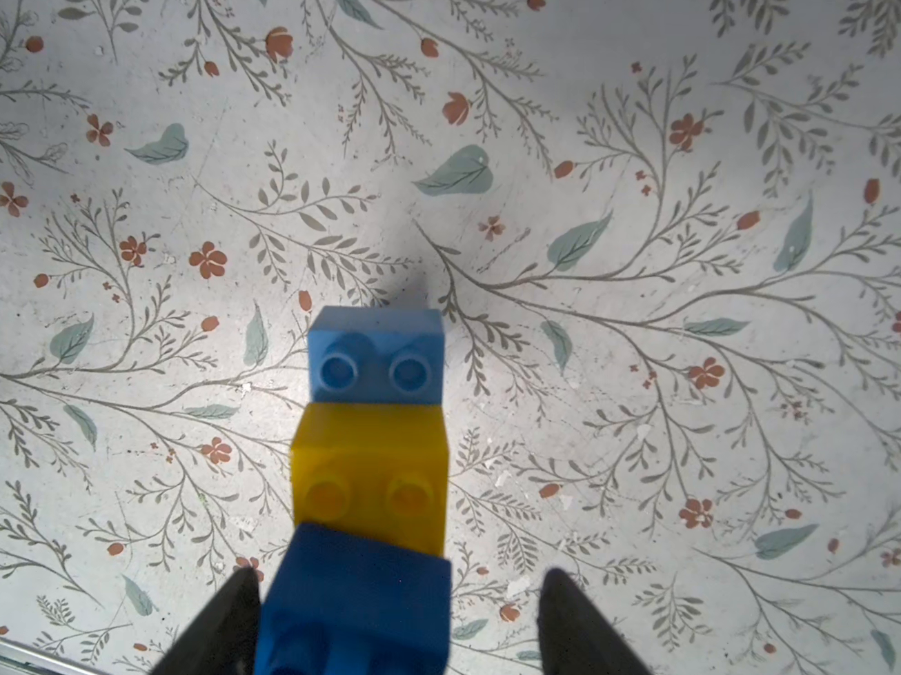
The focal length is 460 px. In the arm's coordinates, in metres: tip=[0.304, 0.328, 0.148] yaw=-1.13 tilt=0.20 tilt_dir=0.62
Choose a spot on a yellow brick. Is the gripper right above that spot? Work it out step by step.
Yellow brick: pixel (365, 451)
Going straight down, the gripper lands at: (406, 593)
Offset right in the picture ≈ -0.008 m
Offset up in the picture ≈ 0.029 m
Picture right, in the arm's axes = (cos(yaw), sin(yaw)) = (cos(-1.13), sin(-1.13)) = (0.427, -0.904)
Picture up, in the arm's axes = (-sin(yaw), cos(yaw)) = (0.904, 0.427)
Move = offset right × picture right + offset up × picture up = -0.008 × (0.427, -0.904) + 0.029 × (0.904, 0.427) = (0.023, 0.020) m
Goal = tip + move = (0.304, 0.328) + (0.023, 0.020) = (0.327, 0.348) m
Length of the move = √(0.023² + 0.020²) = 0.030 m
Lined up (within 0.02 m)? 0.030 ≥ 0.02, so no
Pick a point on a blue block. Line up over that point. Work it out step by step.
Blue block: pixel (357, 609)
Going straight down, the gripper lands at: (406, 593)
Offset right in the picture ≈ -0.008 m
Offset up in the picture ≈ 0.011 m (measured in the arm's xy plane; from this camera angle, the point appears below the landing spot)
Picture right, in the arm's axes = (cos(yaw), sin(yaw)) = (cos(-1.13), sin(-1.13)) = (0.427, -0.904)
Picture up, in the arm's axes = (-sin(yaw), cos(yaw)) = (0.904, 0.427)
Move = offset right × picture right + offset up × picture up = -0.008 × (0.427, -0.904) + 0.011 × (0.904, 0.427) = (0.007, 0.012) m
Goal = tip + move = (0.304, 0.328) + (0.007, 0.012) = (0.311, 0.340) m
Length of the move = √(0.007² + 0.012²) = 0.014 m
Lined up before moving (within 0.02 m)? 0.014 < 0.02, so yes
